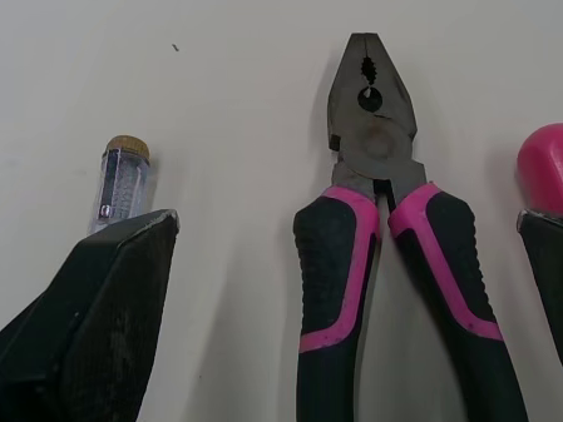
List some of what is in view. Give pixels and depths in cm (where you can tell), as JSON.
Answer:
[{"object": "small clear-handled screwdriver", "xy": [122, 179]}, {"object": "pliers", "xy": [373, 145], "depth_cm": 14.4}]

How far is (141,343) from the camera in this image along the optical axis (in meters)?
0.080

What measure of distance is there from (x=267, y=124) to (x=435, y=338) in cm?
8.4

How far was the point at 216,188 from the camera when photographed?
157 mm

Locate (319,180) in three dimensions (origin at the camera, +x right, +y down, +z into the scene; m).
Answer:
(0.012, -0.010, 0.157)

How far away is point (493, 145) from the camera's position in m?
0.156

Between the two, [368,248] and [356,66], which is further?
[356,66]

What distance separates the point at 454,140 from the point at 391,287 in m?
0.053

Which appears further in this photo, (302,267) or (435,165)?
(435,165)

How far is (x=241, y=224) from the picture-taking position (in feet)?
0.498

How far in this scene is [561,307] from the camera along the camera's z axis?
8.4 cm

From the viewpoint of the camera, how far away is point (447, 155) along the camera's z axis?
0.512 feet

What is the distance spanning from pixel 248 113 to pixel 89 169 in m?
0.054

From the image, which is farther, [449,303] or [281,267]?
[281,267]

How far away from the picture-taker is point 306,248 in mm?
128

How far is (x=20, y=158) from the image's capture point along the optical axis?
16.2cm

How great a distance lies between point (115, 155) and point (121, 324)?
3.22 inches

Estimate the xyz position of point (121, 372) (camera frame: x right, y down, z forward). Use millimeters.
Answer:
(-23, 23, 73)
